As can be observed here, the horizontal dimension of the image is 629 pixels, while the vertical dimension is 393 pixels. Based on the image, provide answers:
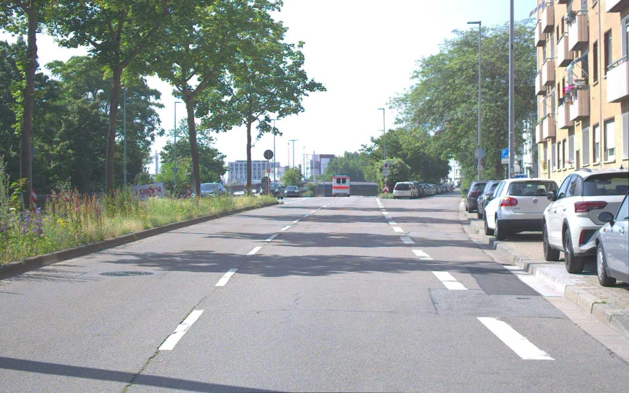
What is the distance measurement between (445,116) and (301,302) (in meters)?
66.9

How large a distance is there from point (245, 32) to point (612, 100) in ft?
54.6

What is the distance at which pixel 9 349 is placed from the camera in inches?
394

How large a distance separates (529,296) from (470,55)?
6518 cm

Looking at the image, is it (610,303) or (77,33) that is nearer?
(610,303)

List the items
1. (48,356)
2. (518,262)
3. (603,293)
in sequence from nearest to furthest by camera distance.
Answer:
(48,356) < (603,293) < (518,262)

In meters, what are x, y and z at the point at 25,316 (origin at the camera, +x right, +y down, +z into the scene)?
(-3.10, 1.34, 12.15)

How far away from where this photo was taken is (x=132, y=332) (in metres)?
11.1

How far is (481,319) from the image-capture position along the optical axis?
40.6 feet

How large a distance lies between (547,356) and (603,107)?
31239 millimetres

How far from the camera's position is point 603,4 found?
130 ft

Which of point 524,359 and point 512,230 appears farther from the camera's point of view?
point 512,230

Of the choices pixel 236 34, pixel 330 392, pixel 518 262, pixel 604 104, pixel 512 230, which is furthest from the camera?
pixel 236 34

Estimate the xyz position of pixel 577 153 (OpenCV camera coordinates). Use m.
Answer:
(11.77, -1.73, 49.86)

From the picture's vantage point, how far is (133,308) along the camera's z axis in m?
13.2

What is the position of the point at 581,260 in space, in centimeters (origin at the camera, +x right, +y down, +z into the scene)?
(390, 98, 1627)

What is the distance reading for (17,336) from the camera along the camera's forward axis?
10.7 metres

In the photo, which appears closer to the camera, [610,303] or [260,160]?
[610,303]

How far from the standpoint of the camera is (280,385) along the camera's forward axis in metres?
8.39

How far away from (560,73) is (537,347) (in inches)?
1865

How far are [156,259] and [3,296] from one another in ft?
21.8

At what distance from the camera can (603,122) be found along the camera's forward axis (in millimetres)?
39984

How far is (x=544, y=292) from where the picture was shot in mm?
15255
